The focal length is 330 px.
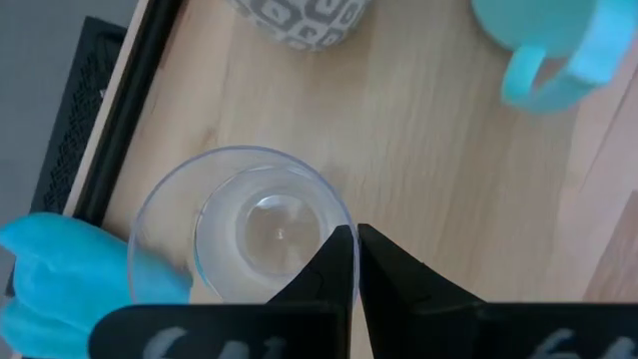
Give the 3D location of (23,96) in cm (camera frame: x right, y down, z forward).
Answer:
(-100.7, -28.1, 110.9)

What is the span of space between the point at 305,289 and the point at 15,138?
58.78 inches

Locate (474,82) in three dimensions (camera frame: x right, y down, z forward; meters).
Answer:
(0.085, -0.053, 0.175)

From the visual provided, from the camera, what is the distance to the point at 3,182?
1124 mm

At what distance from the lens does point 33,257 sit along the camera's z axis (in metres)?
0.321

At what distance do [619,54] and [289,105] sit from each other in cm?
13.9

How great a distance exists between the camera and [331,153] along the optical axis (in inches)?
7.21

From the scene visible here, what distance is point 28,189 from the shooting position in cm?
109.6

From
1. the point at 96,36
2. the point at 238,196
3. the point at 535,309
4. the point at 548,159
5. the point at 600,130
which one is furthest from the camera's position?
the point at 96,36

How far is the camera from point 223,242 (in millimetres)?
137

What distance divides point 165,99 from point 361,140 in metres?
0.256

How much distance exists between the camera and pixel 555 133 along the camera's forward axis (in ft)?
0.565

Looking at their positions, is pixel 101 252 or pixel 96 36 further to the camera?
pixel 96 36

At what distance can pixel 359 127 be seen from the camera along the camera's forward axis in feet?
0.595

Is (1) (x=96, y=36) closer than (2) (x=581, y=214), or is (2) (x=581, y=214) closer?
(2) (x=581, y=214)

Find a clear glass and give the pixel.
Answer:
(244, 240)

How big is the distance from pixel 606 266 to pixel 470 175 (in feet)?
0.820

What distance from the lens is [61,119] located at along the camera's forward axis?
64.5 centimetres
